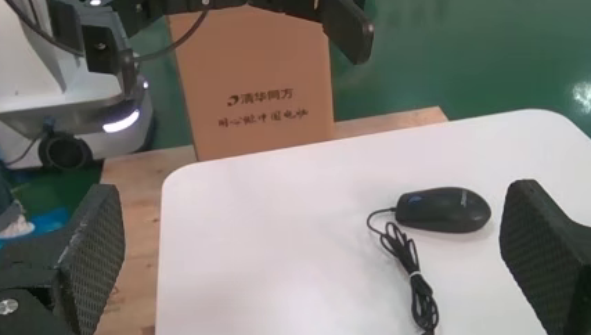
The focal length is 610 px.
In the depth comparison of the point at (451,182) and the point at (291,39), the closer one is the point at (451,182).
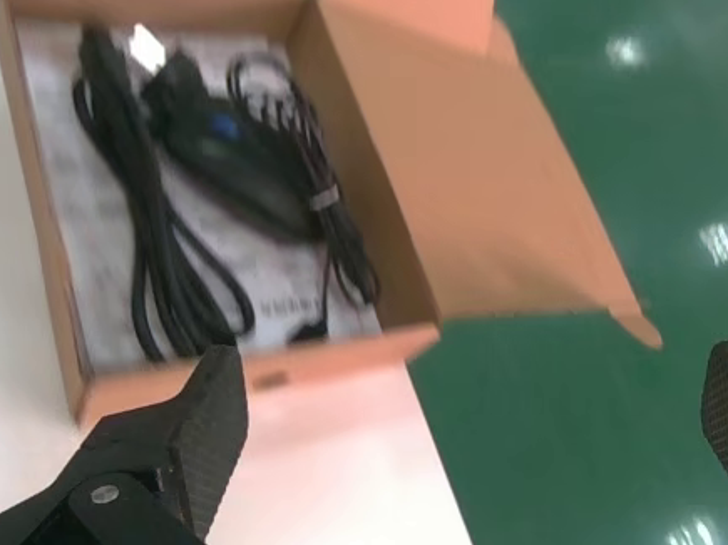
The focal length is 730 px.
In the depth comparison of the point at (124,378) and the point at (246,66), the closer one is the point at (124,378).
